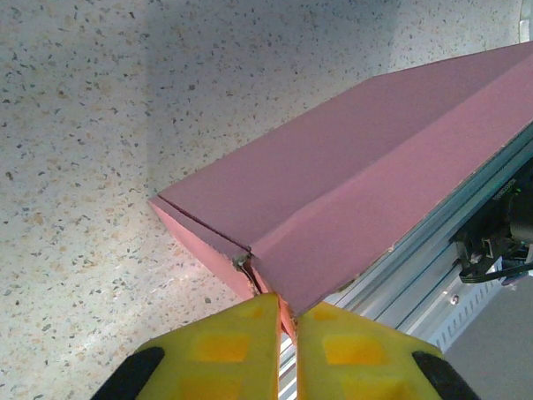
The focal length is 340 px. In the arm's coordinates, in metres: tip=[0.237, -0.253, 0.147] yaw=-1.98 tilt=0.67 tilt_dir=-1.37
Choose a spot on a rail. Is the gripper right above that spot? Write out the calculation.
Rail: at (427, 252)
Spot straight below the gripper: (172, 229)
Offset right in the image ≈ 0.260 m
Offset up in the image ≈ -0.058 m
Image right, in the arm's axes = (cos(yaw), sin(yaw)) = (cos(-1.98), sin(-1.98)) = (-0.398, -0.917)
Image up, in the arm's axes = (-sin(yaw), cos(yaw)) = (0.917, -0.398)
Move = offset right × image right + offset up × image up = 0.260 × (-0.398, -0.917) + (-0.058) × (0.917, -0.398) = (-0.157, -0.215) m
New position = tip + move = (0.237, -0.253) + (-0.157, -0.215) = (0.080, -0.468) m
Distance to move = √((-0.157)² + (-0.215)²) = 0.266 m
Lined up (within 0.02 m)? 0.266 ≥ 0.02, so no
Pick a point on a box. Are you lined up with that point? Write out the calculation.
Box: at (371, 153)
Spot straight below the gripper: (172, 229)
Offset right in the image ≈ 0.044 m
Offset up in the image ≈ 0.043 m
Image right, in the arm's axes = (cos(yaw), sin(yaw)) = (cos(-1.98), sin(-1.98)) = (-0.398, -0.917)
Image up, in the arm's axes = (-sin(yaw), cos(yaw)) = (0.917, -0.398)
Move = offset right × image right + offset up × image up = 0.044 × (-0.398, -0.917) + 0.043 × (0.917, -0.398) = (0.022, -0.057) m
New position = tip + move = (0.237, -0.253) + (0.022, -0.057) = (0.259, -0.310) m
Distance to move = √(0.022² + (-0.057)²) = 0.061 m
Lined up (within 0.02 m)? 0.061 ≥ 0.02, so no
